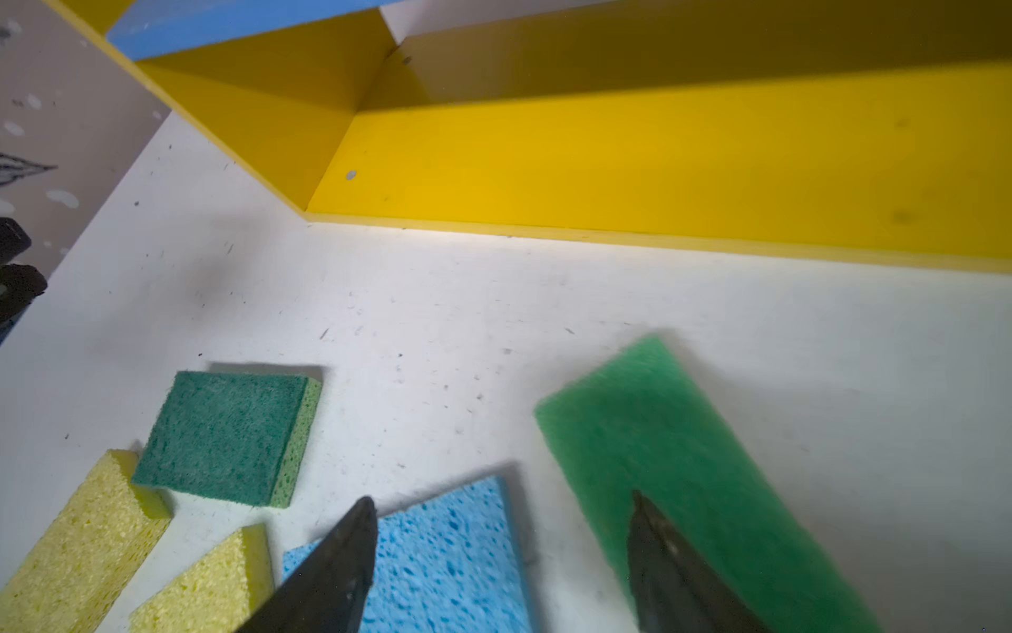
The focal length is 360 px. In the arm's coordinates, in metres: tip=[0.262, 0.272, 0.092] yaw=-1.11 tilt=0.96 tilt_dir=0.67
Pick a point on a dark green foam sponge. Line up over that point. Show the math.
Dark green foam sponge: pixel (230, 433)
Spot straight below the gripper: (556, 512)
Gap right in the picture ≈ -0.196 m
Gap up in the picture ≈ 0.038 m
Picture right, in the arm's axes = (cos(yaw), sin(yaw)) = (cos(-1.11), sin(-1.11)) = (0.445, -0.896)
Picture up, in the arm's axes = (-sin(yaw), cos(yaw)) = (0.896, 0.445)
Move = gap right · picture right + gap up · picture up = -0.196 · (0.445, -0.896) + 0.038 · (0.896, 0.445) = (-0.053, 0.193) m
Goal = tip + move = (0.262, 0.272) + (-0.053, 0.193) = (0.209, 0.465) m
Length of the move = √((-0.053)² + 0.193²) = 0.200 m
Lined up to begin with (within 0.02 m)? 0.200 ≥ 0.02, so no
